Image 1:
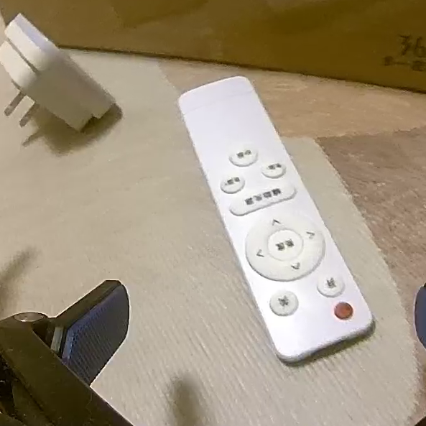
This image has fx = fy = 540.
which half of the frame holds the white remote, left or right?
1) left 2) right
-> 2
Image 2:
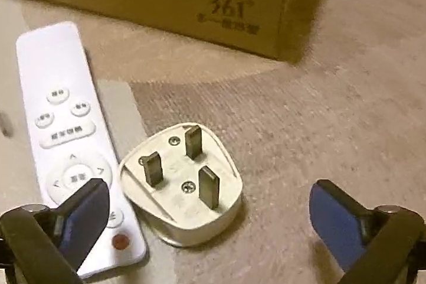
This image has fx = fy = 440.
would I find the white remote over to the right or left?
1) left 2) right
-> 1
